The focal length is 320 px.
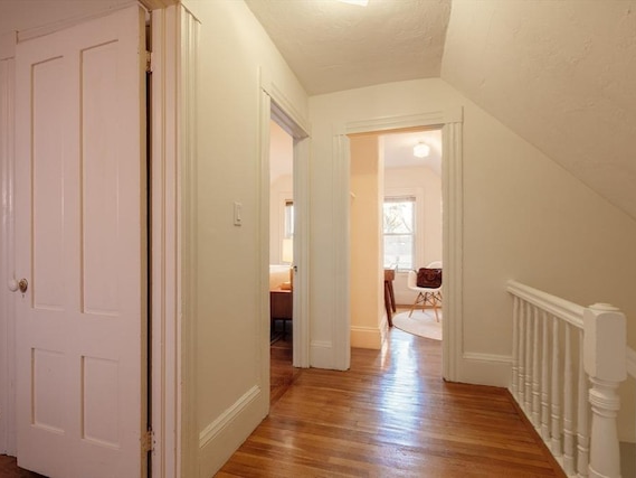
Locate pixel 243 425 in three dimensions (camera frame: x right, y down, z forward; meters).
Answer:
(-0.40, 1.00, 1.72)

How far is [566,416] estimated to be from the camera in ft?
4.99

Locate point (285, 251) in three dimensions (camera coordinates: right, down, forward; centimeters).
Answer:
(-54, 20, 535)

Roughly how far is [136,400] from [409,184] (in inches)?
221

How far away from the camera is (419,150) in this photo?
456 centimetres

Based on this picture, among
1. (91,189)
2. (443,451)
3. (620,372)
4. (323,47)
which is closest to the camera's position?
(620,372)

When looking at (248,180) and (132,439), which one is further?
(248,180)

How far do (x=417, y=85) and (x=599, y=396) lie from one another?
2.35 metres

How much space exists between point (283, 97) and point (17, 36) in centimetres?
142

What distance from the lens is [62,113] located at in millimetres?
1422

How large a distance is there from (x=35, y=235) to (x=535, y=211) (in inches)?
121

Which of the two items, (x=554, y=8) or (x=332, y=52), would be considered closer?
(x=554, y=8)

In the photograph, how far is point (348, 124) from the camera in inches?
110

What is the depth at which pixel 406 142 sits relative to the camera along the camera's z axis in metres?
4.68

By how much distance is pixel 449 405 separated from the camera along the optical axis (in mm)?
2147

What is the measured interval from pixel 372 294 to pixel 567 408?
6.41 feet

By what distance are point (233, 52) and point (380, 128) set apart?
1.43 m

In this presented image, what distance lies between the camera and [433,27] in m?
2.03

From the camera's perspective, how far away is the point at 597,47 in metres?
1.30

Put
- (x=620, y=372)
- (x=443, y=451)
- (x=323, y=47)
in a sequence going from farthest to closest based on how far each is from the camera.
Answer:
1. (x=323, y=47)
2. (x=443, y=451)
3. (x=620, y=372)

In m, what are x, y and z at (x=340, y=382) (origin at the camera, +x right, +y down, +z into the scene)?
(0.17, 1.11, 2.50)

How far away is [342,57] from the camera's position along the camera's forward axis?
2.34m

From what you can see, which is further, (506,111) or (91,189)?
(506,111)
